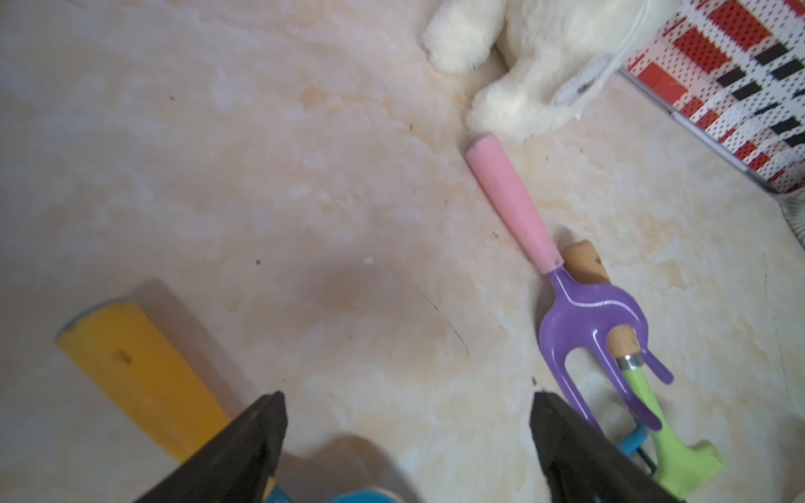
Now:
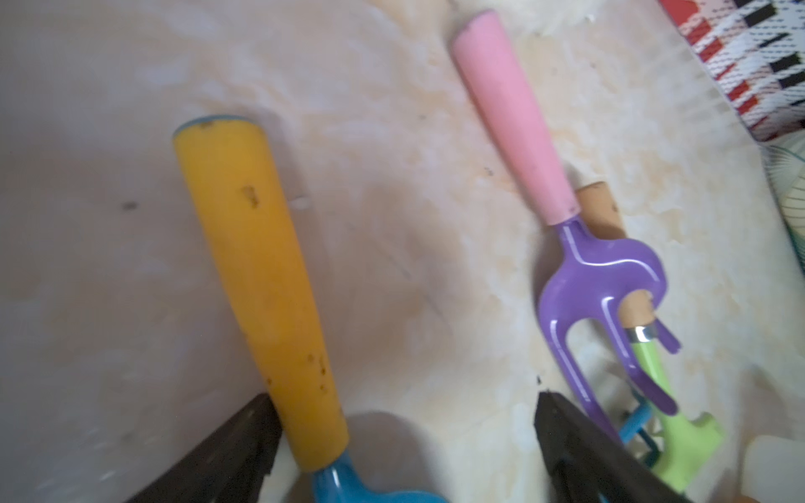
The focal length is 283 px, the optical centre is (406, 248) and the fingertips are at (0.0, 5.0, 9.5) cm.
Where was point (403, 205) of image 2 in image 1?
[433, 260]
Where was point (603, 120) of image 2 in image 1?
[593, 191]
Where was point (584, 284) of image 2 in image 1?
[575, 319]
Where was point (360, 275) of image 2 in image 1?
[404, 307]
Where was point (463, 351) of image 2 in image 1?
[478, 366]
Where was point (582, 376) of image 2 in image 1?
[581, 396]
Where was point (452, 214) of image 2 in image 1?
[468, 266]
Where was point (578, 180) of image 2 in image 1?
[571, 239]
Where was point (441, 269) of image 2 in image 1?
[460, 305]
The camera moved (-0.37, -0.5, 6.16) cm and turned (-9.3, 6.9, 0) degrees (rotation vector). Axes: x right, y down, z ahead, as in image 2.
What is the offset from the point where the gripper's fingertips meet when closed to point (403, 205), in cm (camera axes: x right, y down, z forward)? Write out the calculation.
Match in image 1: (433, 260)
Lens distortion: small
Corrected for the turn = (433, 260) rotated by (9.3, -6.9, 0) degrees = (399, 214)
Disparity in y = 214 − 205 = 9 px, too small to triangulate
Depth by eye ≈ 12.8 cm
Right of the camera = (x − centre x) × depth ÷ focal length = (403 − 406) × 12.8 ÷ 283 = -0.1 cm
Down from the camera = (y − centre y) × depth ÷ focal length = (205 − 248) × 12.8 ÷ 283 = -1.9 cm
From the fingertips = (right, down, depth) − fingertips = (-0.1, -1.9, 12.8) − (0.0, 5.0, 9.5) = (-0.1, -6.9, 3.3) cm
Between the fingers? no
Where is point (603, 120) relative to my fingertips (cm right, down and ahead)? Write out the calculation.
Match in image 1: (593, 191)
Lens distortion: small
Corrected for the turn = (593, 191) rotated by (9.3, -6.9, 0) degrees = (554, 147)
Disparity in x = 554 − 603 = -49 px
Pixels from centre = 554 − 406 = 148 px
Depth = (focal length × move right − pixels from centre × move ahead) ÷ disparity = (283 × (-0.37) − 148 × 6.16) ÷ (-49) = (-104.71 − 911.68) ÷ (-49) = -1016.39 ÷ (-49) = 20.7 cm
Right of the camera ≈ 14.3 cm
Down from the camera ≈ -8.8 cm
From the fingertips = (right, down, depth) − fingertips = (14.3, -8.8, 20.7) − (0.0, 5.0, 9.5) = (14.3, -13.8, 11.2) cm
Between the fingers? no
